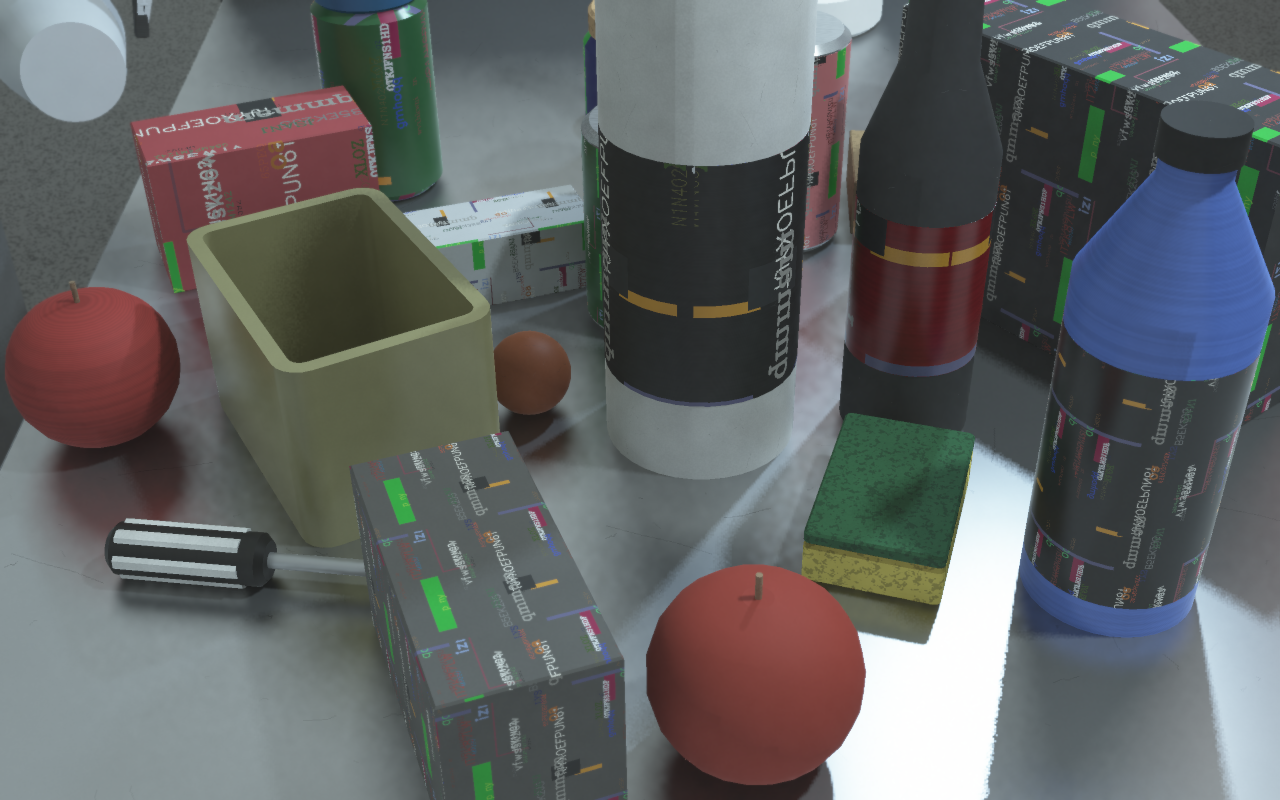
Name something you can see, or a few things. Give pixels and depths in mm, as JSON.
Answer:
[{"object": "cup", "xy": [63, 55], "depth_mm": 839}, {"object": "bottle", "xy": [1150, 387], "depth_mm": 524}]

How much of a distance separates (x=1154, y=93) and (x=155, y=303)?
51.5 centimetres

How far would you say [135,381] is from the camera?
0.667 metres

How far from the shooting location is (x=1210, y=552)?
2.069 feet

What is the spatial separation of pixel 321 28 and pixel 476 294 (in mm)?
286

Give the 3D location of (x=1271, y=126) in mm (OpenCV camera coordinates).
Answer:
(264, -114, 627)

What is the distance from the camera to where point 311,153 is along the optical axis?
0.804m

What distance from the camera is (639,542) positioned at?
2.100 feet

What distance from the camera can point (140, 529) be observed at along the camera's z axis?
61.4cm

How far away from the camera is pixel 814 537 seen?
0.603m

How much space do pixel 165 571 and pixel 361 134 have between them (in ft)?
0.969

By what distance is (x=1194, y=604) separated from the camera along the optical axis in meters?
0.605

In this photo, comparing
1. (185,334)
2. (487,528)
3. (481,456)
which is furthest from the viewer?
(185,334)

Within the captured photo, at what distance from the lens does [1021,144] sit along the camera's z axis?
28.37 inches

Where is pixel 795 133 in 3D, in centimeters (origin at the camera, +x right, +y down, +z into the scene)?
(6.2, -10.6, 59.8)

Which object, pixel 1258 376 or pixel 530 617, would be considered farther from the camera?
pixel 1258 376

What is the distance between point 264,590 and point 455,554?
0.142 m

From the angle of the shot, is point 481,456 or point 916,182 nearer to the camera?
point 481,456
